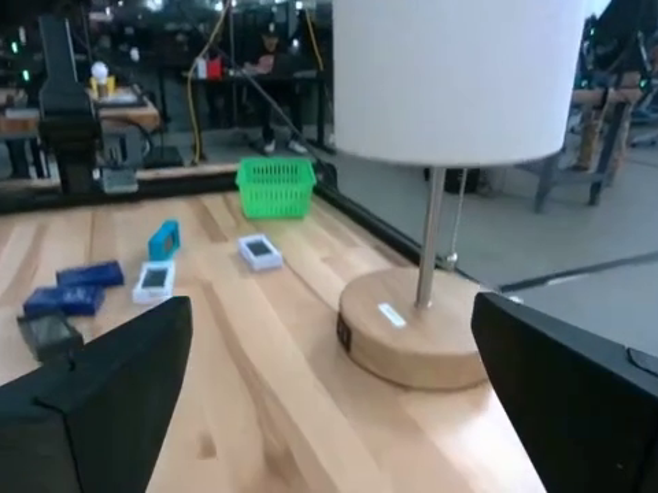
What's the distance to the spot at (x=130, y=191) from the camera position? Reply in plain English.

The distance between the lens and the spot at (x=130, y=191) is 68.3 cm.

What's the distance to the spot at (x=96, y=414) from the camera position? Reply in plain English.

The distance between the lens and the spot at (x=96, y=414) is 6.3 cm.

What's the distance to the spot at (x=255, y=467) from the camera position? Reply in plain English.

The distance between the lens and the spot at (x=255, y=467) is 26.6 cm.

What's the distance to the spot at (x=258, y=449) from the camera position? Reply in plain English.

The distance between the lens and the spot at (x=258, y=449) is 27.9 cm.

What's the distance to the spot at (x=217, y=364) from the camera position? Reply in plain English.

The distance between the lens and the spot at (x=217, y=364) is 35.1 cm.

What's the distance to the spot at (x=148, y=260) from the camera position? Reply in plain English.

The distance between the lens and the spot at (x=148, y=260) is 50.7 cm.

